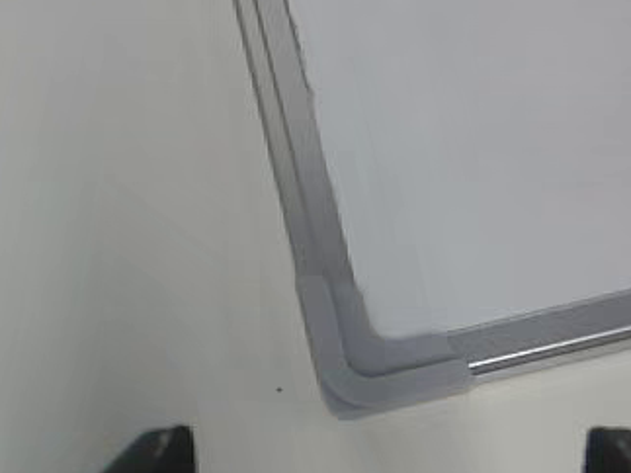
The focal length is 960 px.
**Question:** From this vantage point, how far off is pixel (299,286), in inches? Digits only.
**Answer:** 13.1

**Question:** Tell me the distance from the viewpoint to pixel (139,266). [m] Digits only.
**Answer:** 0.344

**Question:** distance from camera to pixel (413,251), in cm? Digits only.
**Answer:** 33.2

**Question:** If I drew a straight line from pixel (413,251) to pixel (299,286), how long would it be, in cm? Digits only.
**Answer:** 4.1

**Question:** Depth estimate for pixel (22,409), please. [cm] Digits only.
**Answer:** 33.1

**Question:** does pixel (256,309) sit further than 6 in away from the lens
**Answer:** Yes.

